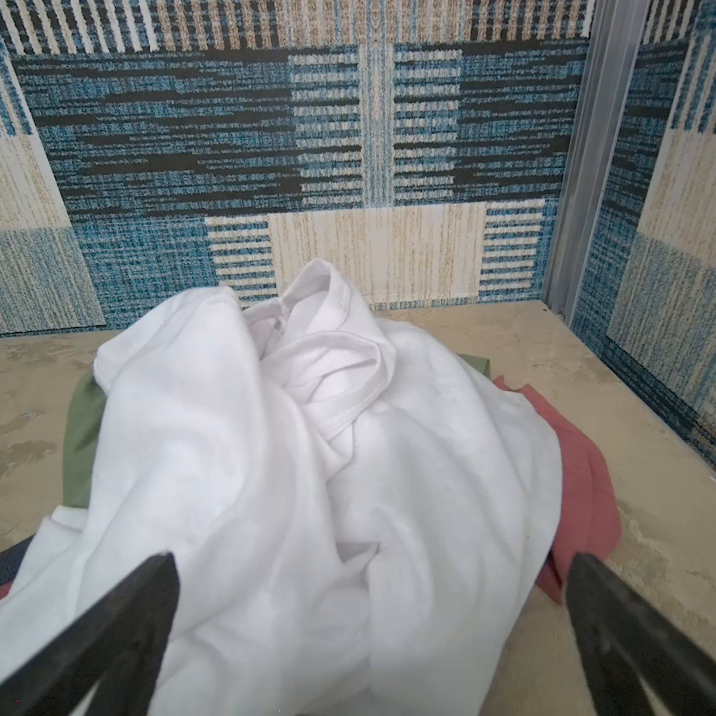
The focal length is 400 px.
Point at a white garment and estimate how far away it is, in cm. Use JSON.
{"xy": [339, 478], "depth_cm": 16.3}
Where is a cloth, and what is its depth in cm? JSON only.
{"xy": [589, 530], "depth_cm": 21.9}
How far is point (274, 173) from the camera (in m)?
0.438
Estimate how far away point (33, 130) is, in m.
0.397
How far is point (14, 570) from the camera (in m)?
0.216
